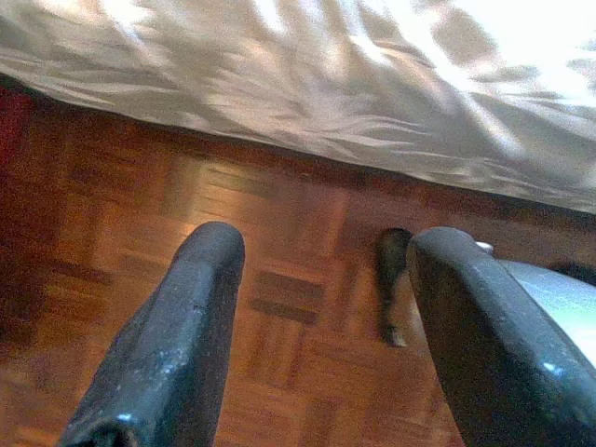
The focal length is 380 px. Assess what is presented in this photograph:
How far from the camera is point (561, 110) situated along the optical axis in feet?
0.899

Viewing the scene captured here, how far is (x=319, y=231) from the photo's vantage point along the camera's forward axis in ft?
2.211

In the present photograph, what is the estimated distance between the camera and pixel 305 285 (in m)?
0.681

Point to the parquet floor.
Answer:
[122,232]

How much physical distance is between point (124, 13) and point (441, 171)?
34.1 centimetres

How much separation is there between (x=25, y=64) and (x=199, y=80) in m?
0.190

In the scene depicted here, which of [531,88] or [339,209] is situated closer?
[531,88]

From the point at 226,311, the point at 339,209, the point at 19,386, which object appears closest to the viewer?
the point at 226,311

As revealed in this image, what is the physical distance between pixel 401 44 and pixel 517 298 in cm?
23.6

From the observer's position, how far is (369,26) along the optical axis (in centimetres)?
25.3

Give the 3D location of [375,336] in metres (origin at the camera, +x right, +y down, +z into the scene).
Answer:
(0.143, 0.210, 0.688)

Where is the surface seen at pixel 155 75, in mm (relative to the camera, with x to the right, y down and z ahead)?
(-131, -135, 342)

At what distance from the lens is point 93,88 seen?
38.6cm

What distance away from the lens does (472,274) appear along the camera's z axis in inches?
2.86

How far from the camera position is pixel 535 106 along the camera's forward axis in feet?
0.901

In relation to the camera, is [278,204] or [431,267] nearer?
[431,267]

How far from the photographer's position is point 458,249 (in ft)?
0.274

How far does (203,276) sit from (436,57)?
0.251 m
